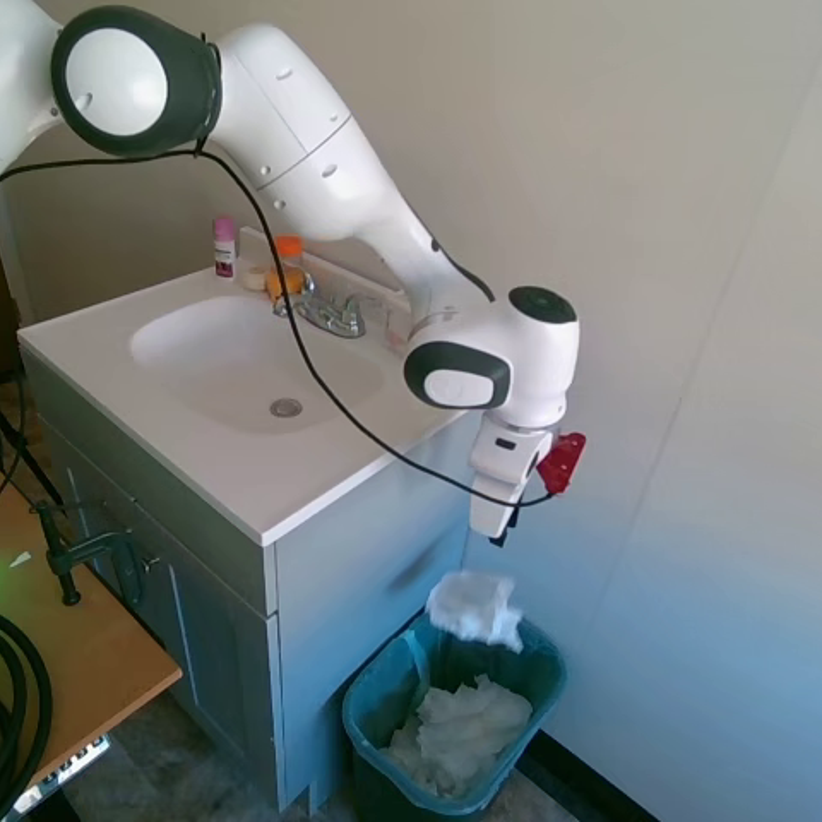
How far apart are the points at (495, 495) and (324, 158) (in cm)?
37.8
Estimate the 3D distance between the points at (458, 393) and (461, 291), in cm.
12.7
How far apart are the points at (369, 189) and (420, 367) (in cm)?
18.2
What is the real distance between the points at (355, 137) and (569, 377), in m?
0.315
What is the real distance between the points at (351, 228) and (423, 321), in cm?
13.8
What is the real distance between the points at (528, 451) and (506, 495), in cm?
5.2
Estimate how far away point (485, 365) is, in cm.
65.1
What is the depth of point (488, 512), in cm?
71.9
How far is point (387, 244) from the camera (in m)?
0.706
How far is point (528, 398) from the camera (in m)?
0.685
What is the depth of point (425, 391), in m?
0.678
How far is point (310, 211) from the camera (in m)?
0.570
